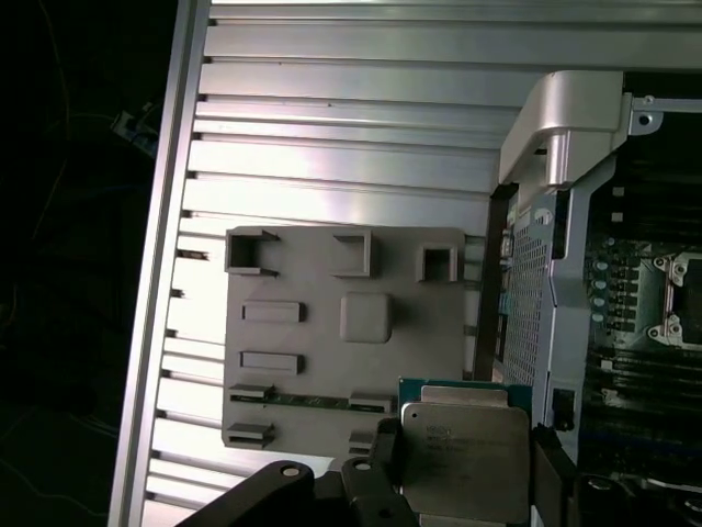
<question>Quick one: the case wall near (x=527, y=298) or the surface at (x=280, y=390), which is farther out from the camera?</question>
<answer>The surface at (x=280, y=390) is the farther one.</answer>
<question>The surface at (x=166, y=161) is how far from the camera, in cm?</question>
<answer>43 cm or so.</answer>
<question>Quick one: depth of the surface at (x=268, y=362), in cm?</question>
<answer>It's 39 cm away.</answer>
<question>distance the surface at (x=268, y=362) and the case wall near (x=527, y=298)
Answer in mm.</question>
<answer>Close to 226 mm.</answer>
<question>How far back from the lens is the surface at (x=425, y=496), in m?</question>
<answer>0.13 m from the camera.</answer>
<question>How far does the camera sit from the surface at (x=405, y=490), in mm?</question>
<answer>Estimated at 133 mm.</answer>
